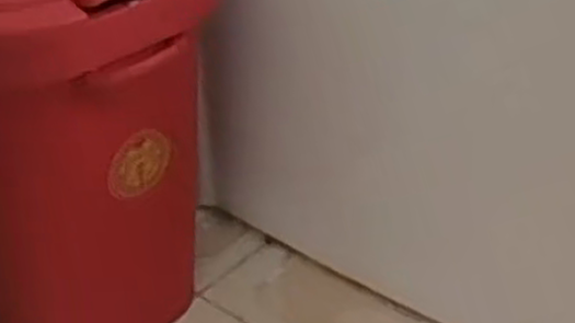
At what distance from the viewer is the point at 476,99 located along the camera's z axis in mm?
683

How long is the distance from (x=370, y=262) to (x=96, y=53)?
0.34 meters

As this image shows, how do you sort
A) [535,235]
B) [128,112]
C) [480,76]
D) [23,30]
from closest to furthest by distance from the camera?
[23,30]
[128,112]
[480,76]
[535,235]

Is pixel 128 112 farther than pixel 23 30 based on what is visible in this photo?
Yes

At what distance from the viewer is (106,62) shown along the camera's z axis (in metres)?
0.56

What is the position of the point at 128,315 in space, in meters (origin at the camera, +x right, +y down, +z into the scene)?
(-0.131, 0.127, 0.733)

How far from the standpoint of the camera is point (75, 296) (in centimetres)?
70.5

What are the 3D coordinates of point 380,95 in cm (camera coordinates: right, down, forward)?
(7.3, -5.1, 67.7)

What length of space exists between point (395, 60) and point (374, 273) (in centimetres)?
22.3

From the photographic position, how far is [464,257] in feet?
2.54

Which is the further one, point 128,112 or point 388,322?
point 388,322

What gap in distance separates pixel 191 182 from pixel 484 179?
0.24m

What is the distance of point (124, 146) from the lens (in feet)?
2.03

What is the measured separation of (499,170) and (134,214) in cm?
30.1

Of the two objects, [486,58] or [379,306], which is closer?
[486,58]

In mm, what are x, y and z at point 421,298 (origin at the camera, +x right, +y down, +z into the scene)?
(120, 123, 793)

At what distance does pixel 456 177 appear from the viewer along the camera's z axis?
0.73 meters

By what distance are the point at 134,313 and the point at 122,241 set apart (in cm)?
8.1

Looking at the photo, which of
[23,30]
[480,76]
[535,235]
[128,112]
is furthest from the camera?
[535,235]

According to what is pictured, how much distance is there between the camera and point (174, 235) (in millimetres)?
712

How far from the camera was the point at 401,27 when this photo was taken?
62.4 centimetres

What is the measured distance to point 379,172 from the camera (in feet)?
2.40

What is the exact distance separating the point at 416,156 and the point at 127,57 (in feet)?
0.88
